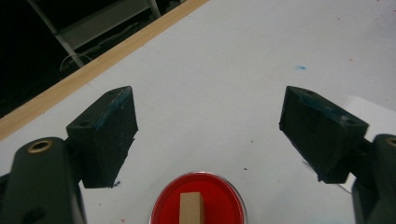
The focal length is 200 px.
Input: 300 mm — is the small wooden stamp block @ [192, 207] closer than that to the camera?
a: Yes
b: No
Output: a: Yes
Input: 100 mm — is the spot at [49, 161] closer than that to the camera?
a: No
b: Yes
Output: b: Yes
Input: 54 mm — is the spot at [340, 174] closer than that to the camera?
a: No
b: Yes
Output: a: No
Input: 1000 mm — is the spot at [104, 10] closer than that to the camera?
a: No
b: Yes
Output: a: No
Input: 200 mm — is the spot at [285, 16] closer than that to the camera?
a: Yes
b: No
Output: b: No
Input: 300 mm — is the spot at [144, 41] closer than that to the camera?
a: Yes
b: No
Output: b: No
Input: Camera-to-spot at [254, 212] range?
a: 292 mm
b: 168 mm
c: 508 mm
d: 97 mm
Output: b: 168 mm
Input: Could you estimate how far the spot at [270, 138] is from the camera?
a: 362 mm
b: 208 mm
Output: b: 208 mm
